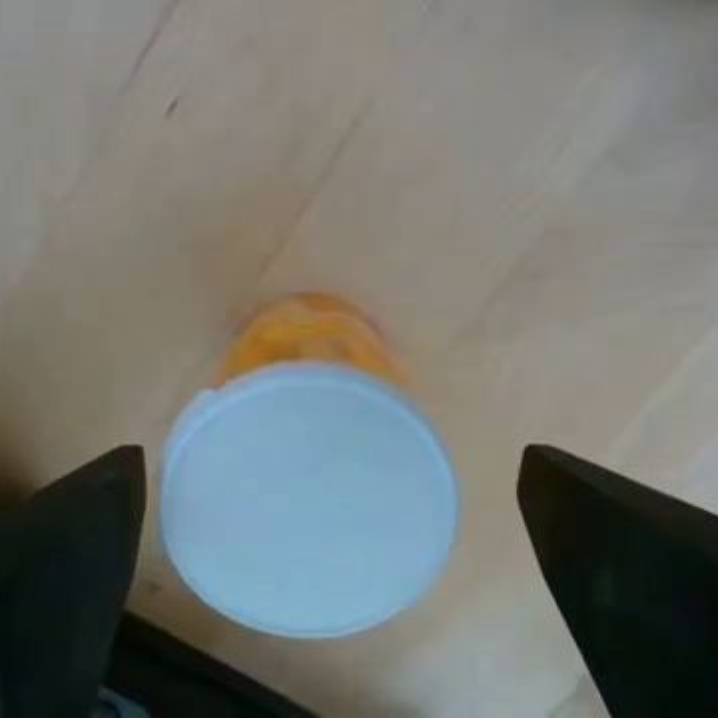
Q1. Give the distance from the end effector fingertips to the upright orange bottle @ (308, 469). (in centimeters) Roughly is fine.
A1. 2 cm.

